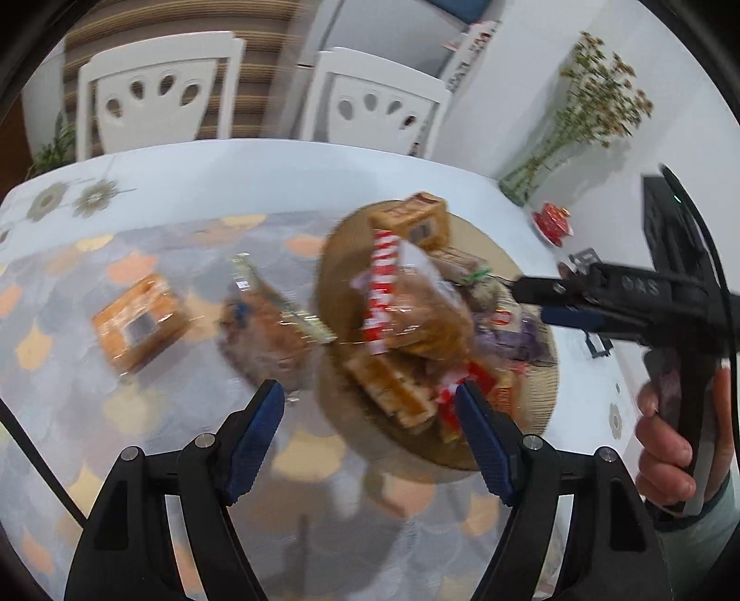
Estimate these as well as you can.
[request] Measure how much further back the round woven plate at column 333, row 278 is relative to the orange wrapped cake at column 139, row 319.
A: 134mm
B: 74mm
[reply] B
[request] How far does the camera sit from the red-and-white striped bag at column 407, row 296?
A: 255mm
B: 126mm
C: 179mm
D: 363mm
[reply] C
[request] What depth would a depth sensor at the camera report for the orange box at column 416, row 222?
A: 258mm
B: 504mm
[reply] A
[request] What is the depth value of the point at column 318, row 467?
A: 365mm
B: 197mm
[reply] B
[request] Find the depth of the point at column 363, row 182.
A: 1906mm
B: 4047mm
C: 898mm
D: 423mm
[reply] D
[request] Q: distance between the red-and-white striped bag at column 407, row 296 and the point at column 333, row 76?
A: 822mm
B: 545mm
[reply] B
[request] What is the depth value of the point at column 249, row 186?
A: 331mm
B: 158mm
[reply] A
